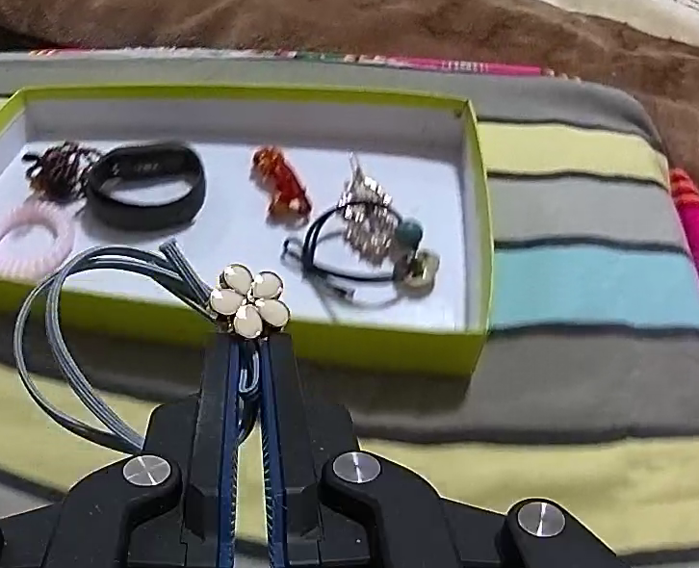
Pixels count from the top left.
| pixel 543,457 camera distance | 20.8 centimetres |
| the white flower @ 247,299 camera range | 12.2 centimetres |
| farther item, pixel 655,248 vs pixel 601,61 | pixel 601,61 |
